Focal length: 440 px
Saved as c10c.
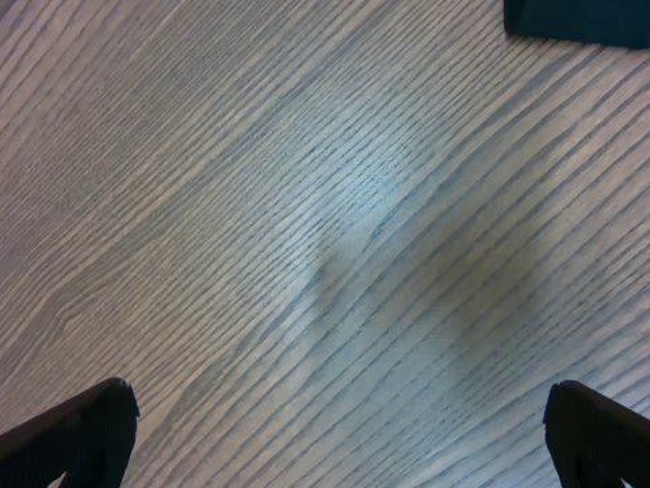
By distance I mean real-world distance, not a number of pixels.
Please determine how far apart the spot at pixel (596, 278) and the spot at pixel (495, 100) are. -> 108 mm
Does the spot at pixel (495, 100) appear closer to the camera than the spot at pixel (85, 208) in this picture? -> Yes
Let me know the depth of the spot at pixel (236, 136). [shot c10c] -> 260 mm
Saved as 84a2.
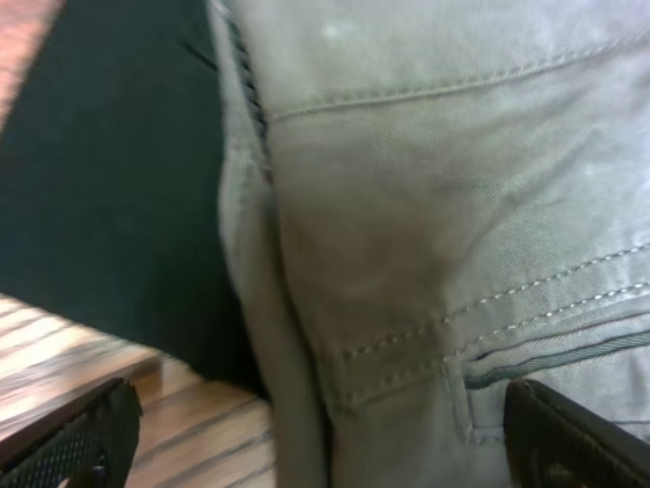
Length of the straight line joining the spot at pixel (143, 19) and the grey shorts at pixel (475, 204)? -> 102 mm
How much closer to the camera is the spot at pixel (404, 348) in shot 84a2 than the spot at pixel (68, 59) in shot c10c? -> 156 mm
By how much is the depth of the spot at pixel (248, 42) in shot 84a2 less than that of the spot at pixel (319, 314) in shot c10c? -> 140 mm
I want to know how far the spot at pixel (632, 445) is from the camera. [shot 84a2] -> 64 mm
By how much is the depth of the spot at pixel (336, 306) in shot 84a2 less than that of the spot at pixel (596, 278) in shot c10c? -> 103 mm
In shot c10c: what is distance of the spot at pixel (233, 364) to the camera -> 268 mm
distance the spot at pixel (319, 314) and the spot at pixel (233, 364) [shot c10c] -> 63 mm
